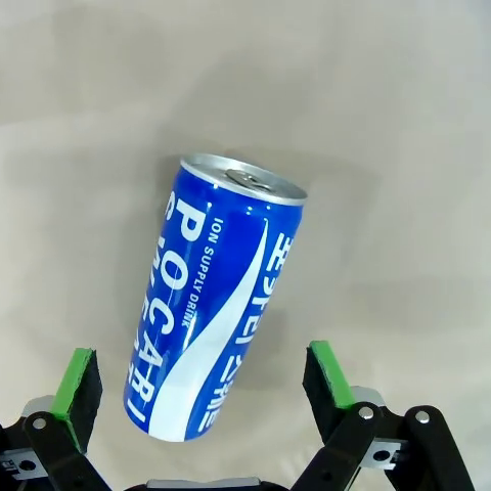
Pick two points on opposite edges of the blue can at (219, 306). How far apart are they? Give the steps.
Actual span ≈ 4.7 cm
Edge pixels: (150, 283), (259, 319)
Span in the image = sqrt((259 - 150)^2 + (319 - 283)^2) = 115 px
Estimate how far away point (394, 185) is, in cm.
15.9
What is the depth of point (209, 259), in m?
0.13
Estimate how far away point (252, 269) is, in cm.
13.0
